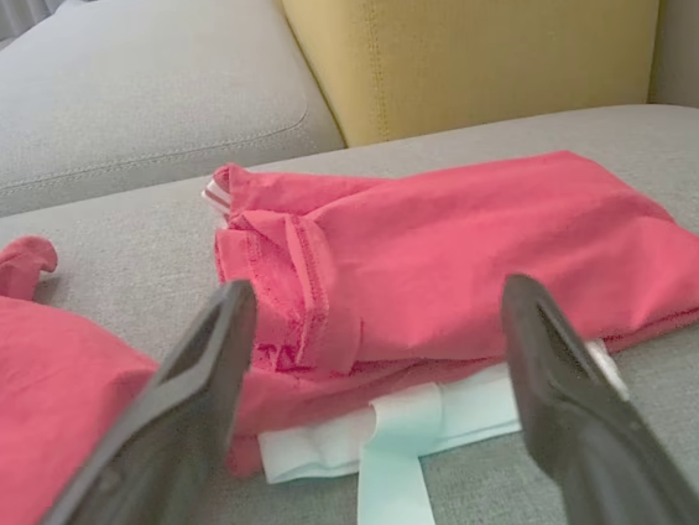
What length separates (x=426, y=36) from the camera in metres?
0.534

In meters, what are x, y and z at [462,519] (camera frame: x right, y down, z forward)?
(0.035, 0.079, 0.188)

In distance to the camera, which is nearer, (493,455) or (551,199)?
(493,455)

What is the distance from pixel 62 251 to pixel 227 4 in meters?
0.955

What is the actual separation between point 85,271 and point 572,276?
0.816 feet

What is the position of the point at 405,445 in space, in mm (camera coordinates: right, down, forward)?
(18, 60, 201)

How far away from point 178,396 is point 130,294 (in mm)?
238

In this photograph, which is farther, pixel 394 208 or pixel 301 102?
pixel 301 102

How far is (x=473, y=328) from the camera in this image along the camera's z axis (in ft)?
0.679

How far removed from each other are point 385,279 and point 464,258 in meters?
0.033

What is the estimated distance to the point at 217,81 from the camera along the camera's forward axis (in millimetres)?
713

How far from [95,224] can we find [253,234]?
0.182 metres

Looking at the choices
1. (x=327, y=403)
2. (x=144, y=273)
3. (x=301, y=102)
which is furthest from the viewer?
(x=301, y=102)

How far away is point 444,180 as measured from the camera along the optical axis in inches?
11.02

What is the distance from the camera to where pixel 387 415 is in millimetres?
201

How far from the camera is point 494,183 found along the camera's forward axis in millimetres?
276

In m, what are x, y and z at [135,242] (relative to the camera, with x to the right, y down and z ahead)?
(-0.123, -0.012, 0.355)

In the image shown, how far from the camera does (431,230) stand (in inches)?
10.09

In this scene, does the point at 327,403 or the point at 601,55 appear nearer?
the point at 327,403

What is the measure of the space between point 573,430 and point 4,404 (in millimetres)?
159

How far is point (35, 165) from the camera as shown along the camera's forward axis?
61.0 cm

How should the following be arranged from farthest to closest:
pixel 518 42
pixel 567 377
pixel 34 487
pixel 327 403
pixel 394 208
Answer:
pixel 518 42, pixel 394 208, pixel 327 403, pixel 34 487, pixel 567 377

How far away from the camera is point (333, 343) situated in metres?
0.190
